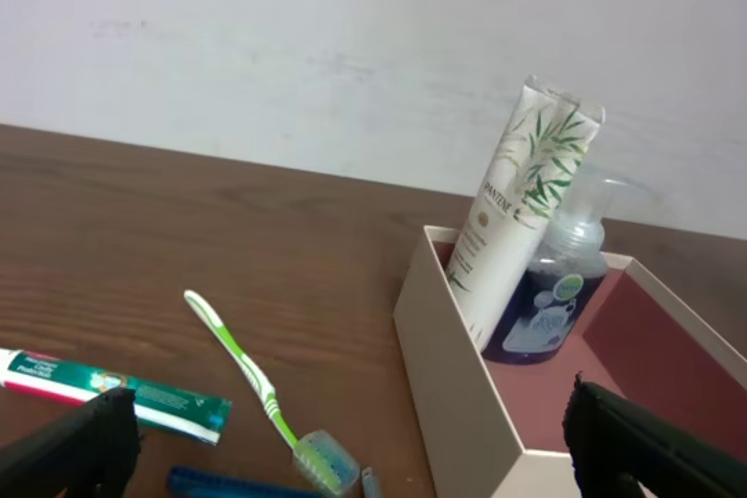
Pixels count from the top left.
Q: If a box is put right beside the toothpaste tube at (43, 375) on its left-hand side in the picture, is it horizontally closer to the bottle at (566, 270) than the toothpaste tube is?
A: no
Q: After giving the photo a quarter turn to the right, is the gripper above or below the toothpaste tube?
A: below
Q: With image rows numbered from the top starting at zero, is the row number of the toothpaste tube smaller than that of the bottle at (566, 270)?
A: no
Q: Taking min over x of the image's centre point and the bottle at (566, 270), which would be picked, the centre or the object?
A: the centre
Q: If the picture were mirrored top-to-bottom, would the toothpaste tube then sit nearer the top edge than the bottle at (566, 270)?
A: yes
